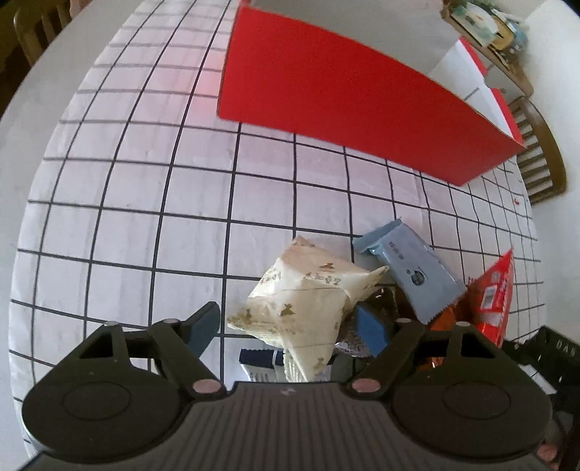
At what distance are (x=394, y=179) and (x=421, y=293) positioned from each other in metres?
0.119

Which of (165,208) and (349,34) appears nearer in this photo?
(165,208)

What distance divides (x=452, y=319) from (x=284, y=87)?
0.654 feet

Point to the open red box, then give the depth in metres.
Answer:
[344,108], 0.179 metres

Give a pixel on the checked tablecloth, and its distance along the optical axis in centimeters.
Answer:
[144, 217], 16.5 centimeters

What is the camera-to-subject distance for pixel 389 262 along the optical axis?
182 mm

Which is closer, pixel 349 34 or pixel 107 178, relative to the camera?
pixel 107 178

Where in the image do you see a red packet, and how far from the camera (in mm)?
[497, 294], 150 mm

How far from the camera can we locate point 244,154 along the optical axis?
19.9cm

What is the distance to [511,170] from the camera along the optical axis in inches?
13.82

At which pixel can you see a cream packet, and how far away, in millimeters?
[304, 300], 135 millimeters

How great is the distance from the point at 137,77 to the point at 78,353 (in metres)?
0.240

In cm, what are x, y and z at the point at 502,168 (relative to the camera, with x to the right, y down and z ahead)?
(36.3, -12.3, 33.9)

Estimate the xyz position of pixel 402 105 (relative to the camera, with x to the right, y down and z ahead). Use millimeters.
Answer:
(83, -98, 164)

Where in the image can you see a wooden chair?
(540, 163)

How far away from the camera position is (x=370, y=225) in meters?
0.217

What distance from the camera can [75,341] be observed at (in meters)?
0.128

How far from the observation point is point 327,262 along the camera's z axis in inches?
5.64

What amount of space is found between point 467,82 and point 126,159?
1.260 feet

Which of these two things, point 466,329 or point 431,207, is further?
point 431,207

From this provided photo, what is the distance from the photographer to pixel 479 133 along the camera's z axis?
17.0 centimetres

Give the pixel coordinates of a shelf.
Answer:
[511, 74]

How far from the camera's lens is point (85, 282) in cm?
14.1
